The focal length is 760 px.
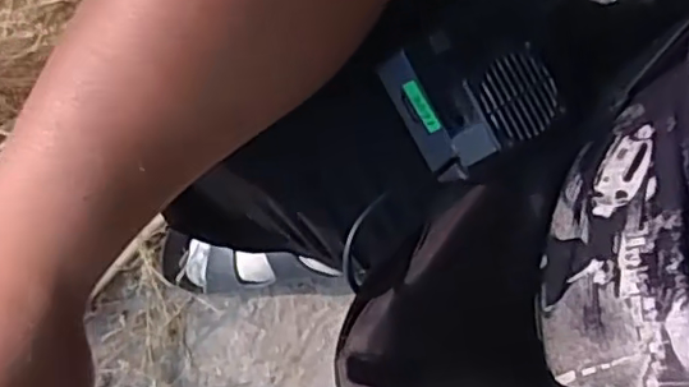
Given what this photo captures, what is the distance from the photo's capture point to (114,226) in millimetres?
300

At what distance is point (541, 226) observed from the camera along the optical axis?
0.365 metres

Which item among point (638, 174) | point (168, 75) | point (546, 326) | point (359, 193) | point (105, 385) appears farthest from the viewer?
point (105, 385)

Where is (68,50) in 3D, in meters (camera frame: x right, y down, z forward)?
(-0.107, -0.055, 0.288)

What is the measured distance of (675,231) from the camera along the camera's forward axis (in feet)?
0.928

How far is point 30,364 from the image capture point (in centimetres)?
30.1

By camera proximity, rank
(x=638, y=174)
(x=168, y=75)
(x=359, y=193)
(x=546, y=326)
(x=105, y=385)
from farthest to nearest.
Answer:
(x=105, y=385)
(x=359, y=193)
(x=546, y=326)
(x=638, y=174)
(x=168, y=75)

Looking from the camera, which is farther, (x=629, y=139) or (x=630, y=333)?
(x=629, y=139)

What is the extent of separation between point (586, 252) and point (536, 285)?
4.3 centimetres

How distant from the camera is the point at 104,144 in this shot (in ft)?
0.921

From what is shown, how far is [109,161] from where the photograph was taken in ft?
0.928

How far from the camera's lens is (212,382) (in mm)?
746

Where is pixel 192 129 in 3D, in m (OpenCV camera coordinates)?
(-0.061, -0.025, 0.298)

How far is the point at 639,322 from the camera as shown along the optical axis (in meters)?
0.299

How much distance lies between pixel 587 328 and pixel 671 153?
0.267 feet

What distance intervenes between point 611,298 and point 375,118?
0.448 ft

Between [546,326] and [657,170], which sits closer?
[657,170]

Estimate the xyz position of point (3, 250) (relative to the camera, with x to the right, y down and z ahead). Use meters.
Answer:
(-0.136, 0.023, 0.295)

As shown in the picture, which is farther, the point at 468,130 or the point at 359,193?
the point at 359,193

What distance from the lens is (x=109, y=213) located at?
295 mm

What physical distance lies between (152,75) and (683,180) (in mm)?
198

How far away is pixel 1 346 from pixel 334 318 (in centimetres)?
49.4

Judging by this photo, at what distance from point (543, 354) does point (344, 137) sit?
5.57 inches
